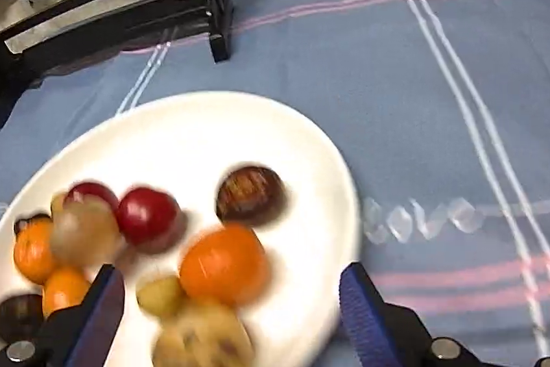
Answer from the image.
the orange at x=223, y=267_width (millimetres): 43
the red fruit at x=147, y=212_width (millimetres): 37
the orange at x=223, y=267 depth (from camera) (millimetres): 182
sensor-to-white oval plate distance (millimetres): 302
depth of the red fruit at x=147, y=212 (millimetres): 225
